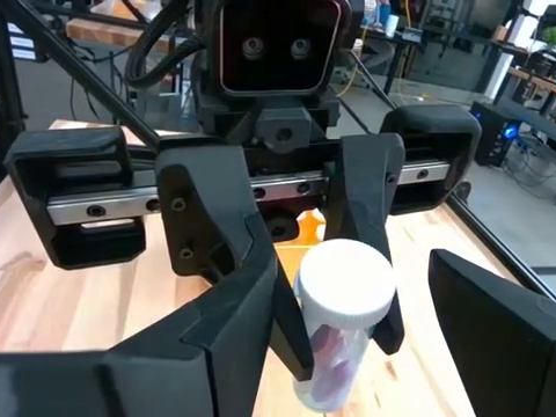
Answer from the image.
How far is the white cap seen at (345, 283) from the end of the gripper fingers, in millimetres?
13 mm
